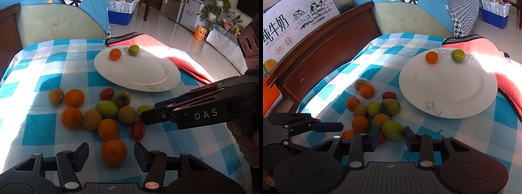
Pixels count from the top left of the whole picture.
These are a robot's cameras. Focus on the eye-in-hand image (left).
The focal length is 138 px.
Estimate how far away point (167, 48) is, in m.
0.361
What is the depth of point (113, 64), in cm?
30.8
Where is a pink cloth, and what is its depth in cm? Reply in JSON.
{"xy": [176, 59], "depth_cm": 32.8}
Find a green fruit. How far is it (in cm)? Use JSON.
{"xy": [134, 50], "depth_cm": 33.0}
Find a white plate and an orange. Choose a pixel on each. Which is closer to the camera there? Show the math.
White plate: at (149, 77), depth ≈ 28.6 cm
Orange: at (113, 155), depth ≈ 15.4 cm
Compare the depths: 15.4 < 28.6
Closer to the camera: orange
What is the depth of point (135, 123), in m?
0.193
